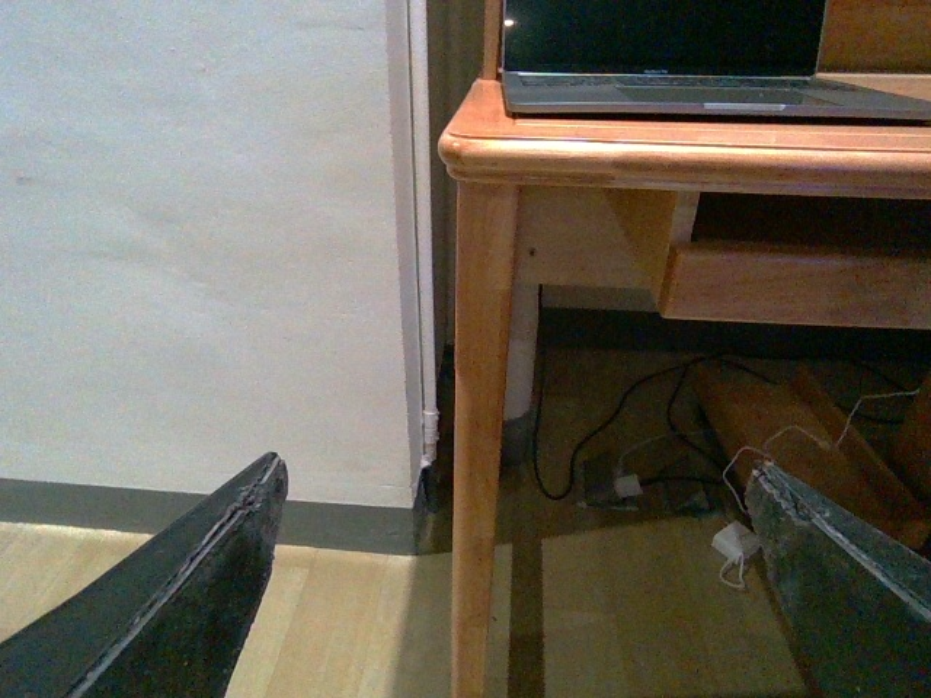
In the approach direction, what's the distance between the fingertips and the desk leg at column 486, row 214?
Close to 28.1 centimetres.
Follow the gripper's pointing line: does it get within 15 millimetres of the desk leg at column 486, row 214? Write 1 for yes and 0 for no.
0
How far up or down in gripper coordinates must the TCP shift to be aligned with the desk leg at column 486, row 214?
Move the gripper 3.5 centimetres down.
